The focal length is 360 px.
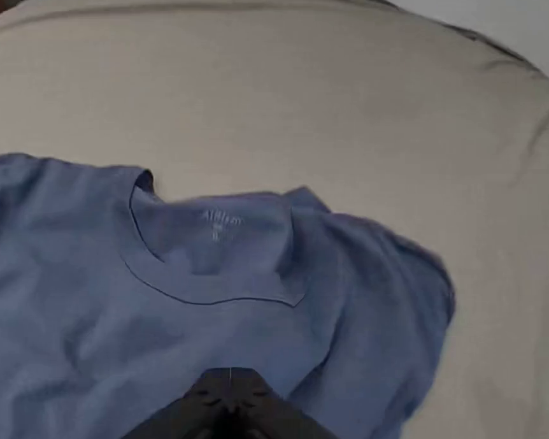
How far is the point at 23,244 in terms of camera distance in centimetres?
21.1

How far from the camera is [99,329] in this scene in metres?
0.187

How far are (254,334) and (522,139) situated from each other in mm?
506

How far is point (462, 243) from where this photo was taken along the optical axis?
0.291 meters

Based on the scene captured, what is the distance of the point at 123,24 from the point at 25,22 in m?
0.203

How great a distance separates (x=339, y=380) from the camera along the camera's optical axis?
195 millimetres

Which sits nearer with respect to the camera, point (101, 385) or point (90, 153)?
point (101, 385)

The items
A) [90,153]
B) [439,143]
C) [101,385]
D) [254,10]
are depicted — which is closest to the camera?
[101,385]

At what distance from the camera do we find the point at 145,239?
23.4 cm

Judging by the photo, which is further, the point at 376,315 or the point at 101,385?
the point at 376,315

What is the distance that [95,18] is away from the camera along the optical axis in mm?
506

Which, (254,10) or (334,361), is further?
(254,10)

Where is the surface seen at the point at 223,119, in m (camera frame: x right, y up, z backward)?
(-0.050, 0.099, -0.347)

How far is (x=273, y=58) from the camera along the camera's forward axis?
46.9 centimetres

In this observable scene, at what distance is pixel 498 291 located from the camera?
262 millimetres

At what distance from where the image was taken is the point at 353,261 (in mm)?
254

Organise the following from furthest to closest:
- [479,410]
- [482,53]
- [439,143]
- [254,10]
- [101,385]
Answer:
[482,53]
[254,10]
[439,143]
[479,410]
[101,385]

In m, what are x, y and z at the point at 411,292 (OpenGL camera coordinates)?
(0.099, -0.051, -0.246)

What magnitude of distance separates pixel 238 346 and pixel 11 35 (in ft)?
2.005

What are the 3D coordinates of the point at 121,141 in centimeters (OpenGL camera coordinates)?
(-13.6, 7.1, -29.9)

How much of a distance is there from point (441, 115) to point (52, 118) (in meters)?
0.472

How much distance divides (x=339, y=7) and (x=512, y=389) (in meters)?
0.805

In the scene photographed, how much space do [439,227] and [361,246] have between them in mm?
92
